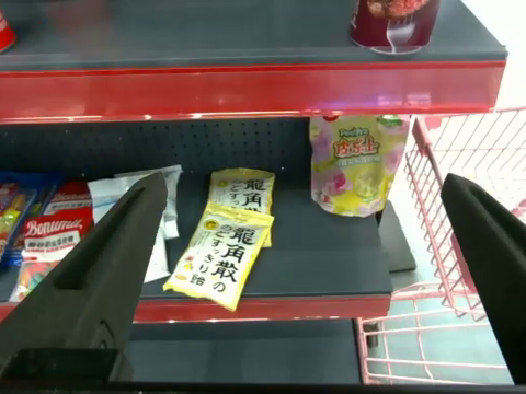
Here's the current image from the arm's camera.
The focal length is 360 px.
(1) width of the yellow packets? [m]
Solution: About 0.124 m.
